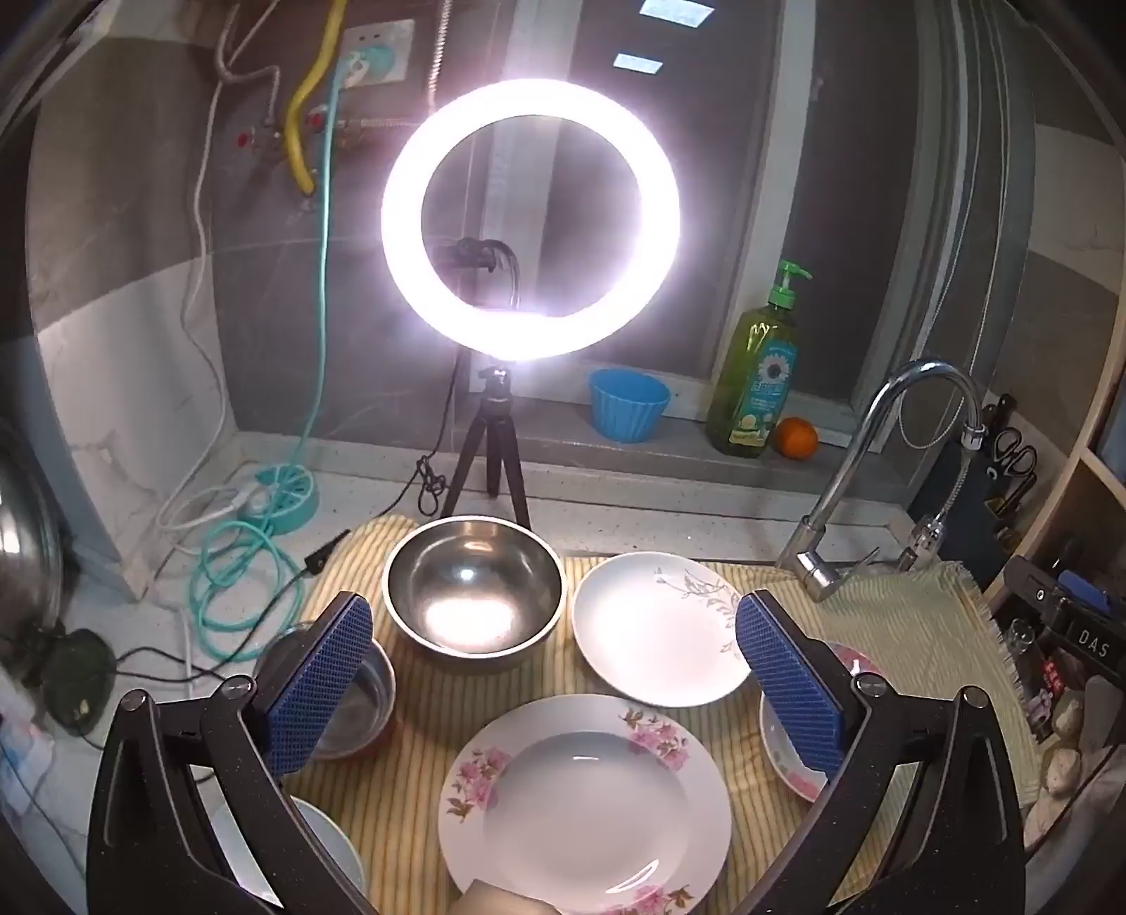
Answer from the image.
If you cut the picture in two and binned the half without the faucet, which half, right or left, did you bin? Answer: left
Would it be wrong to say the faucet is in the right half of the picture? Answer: no
